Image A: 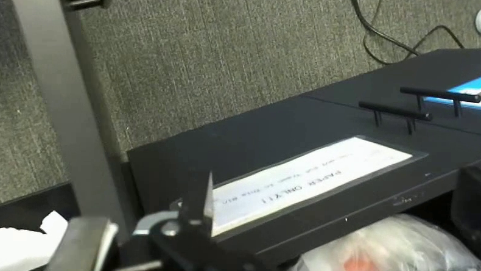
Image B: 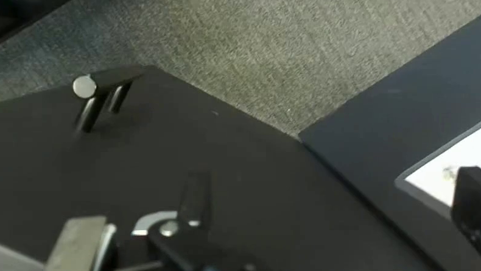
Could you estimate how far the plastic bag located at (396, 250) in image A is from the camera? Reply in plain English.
0.430 m from the camera.

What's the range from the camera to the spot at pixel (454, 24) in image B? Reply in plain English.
About 0.993 m from the camera.

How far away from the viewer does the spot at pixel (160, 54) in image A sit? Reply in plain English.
1.061 m, roughly.

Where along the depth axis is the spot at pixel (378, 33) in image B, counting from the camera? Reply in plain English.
0.974 m or so.

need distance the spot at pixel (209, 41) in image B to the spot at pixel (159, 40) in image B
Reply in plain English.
approx 0.105 m

